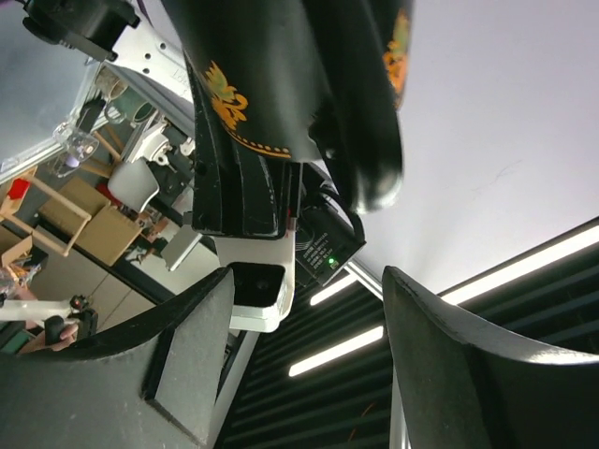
1. Which direction and how far sideways to align the fingertips with the mug at pixel (262, 84)?
Left 1.7 centimeters
2. What depth does the camera see the mug at pixel (262, 84) at?
[A] 7.5 centimeters [B] 4.2 centimeters [C] 13.5 centimeters [D] 2.4 centimeters
[C] 13.5 centimeters
